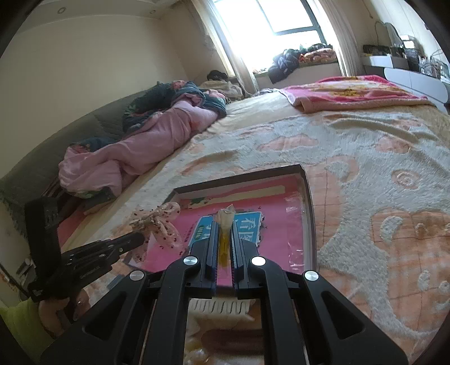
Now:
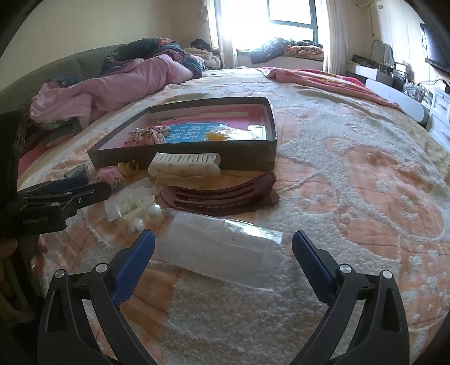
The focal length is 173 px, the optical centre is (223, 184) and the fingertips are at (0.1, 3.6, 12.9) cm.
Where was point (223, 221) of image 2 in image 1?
out of view
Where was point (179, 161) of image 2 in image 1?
[214, 309]
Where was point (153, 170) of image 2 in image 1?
[191, 317]
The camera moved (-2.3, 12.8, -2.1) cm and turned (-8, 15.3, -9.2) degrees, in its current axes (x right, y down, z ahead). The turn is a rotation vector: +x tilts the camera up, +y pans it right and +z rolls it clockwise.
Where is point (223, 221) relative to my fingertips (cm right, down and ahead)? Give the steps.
Same point in image 1: out of view, so can't triangulate
Estimated depth ≈ 11.6 cm
Right of the camera = (x - centre x) · depth / focal length = (223 - 223) · 11.6 / 173 = 0.0 cm
Down from the camera = (y - centre y) · depth / focal length = (221 - 184) · 11.6 / 173 = 2.5 cm
Offset = (right, down, depth) - fingertips = (0.0, 2.5, 11.6) - (0.1, 3.6, 12.9) = (-0.1, -1.1, -1.3) cm
If I closed now, would that point be between the fingertips? maybe
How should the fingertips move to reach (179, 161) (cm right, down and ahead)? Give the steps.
Same point in image 1: (214, 309)
Lens distortion: too large to triangulate
Estimated depth ≈ 17.1 cm
Right of the camera = (x - centre x) · depth / focal length = (179 - 223) · 17.1 / 173 = -4.3 cm
Down from the camera = (y - centre y) · depth / focal length = (161 - 184) · 17.1 / 173 = -2.3 cm
Offset = (right, down, depth) - fingertips = (-4.3, -2.3, 17.1) - (0.1, 3.6, 12.9) = (-4.4, -5.9, 4.2) cm
If I closed now, would that point be between the fingertips? no
